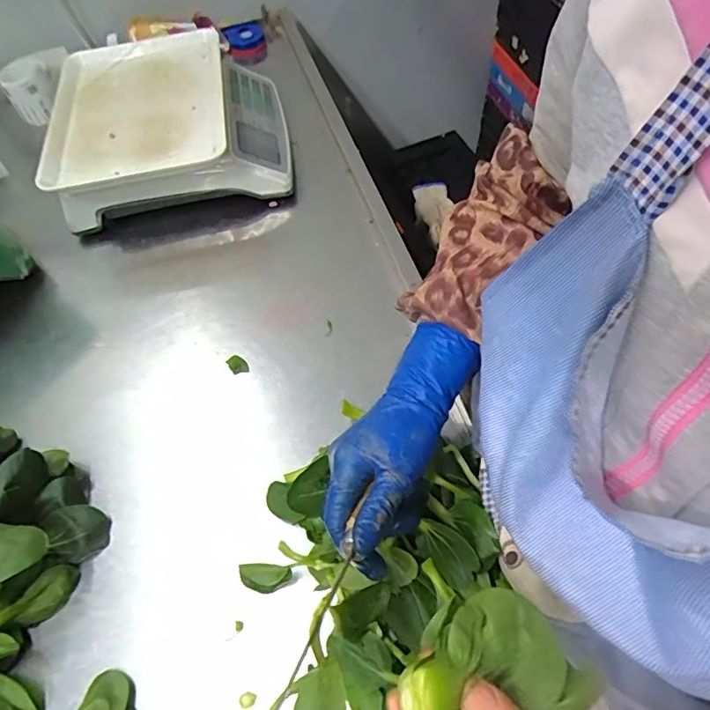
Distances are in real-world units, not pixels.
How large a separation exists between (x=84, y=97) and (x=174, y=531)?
1.773 feet

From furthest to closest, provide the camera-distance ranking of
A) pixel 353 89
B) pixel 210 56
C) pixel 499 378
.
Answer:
pixel 353 89, pixel 210 56, pixel 499 378

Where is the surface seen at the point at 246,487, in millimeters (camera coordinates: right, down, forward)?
(-96, 118, 450)

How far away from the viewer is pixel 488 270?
13.88 inches

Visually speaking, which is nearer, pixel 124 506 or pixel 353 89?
pixel 124 506

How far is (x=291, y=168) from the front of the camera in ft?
2.074

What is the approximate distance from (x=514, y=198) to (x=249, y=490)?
32.3cm

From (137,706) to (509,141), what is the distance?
49.4 centimetres

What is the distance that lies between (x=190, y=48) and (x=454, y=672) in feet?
2.471

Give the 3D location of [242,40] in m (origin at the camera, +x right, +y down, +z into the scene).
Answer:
(-0.179, -0.499, 0.807)

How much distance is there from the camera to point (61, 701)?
37.9 centimetres

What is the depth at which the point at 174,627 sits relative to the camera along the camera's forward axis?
396mm

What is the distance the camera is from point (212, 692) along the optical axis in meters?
0.373

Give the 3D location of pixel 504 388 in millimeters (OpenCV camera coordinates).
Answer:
(82, 19, 277)

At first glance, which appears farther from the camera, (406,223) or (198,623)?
(406,223)

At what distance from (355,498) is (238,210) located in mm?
440

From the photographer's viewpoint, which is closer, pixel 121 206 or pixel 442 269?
pixel 442 269

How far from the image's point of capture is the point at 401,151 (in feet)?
3.450

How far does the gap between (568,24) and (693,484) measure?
249 millimetres

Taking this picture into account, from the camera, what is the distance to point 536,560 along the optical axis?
26.0 centimetres

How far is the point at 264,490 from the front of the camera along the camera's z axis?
45.1 centimetres

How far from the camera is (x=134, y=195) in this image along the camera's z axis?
588 mm

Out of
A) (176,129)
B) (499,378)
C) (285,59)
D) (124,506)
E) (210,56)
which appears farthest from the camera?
(285,59)
